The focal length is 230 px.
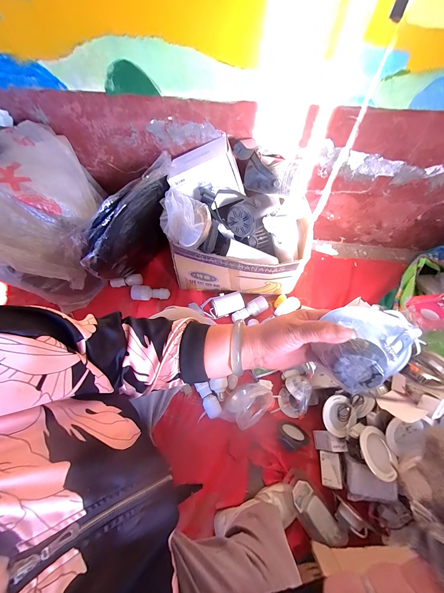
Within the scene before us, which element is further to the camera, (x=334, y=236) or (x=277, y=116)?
(x=334, y=236)

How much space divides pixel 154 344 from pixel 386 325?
28.0cm

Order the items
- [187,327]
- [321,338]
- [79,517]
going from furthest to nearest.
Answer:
[187,327] → [321,338] → [79,517]

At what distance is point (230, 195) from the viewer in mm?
707

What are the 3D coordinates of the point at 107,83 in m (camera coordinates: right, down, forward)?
(-0.312, -0.578, 0.626)

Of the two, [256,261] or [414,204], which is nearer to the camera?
[256,261]

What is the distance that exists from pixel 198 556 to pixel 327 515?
1.504 feet

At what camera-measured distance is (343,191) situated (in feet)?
2.664

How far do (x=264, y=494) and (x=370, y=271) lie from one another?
935mm

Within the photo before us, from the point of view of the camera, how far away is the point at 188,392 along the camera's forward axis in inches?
30.54

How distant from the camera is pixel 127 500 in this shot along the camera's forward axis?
0.211 metres

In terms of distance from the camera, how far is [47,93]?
0.720m

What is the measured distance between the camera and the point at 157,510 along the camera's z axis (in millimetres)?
223

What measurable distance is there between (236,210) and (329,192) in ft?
1.286

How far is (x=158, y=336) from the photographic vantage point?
0.319m

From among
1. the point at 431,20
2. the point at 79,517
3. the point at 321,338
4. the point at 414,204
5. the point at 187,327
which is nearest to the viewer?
the point at 79,517

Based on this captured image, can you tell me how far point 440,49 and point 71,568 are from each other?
95.8 cm

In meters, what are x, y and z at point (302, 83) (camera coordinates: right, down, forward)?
(0.197, -0.523, 0.566)

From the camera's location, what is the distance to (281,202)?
76.8 centimetres

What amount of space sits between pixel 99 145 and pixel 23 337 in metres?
0.886

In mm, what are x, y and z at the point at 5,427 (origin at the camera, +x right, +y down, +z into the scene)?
(-158, 95, 169)

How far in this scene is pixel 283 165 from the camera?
64.9 cm

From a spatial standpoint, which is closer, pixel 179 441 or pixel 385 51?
pixel 385 51
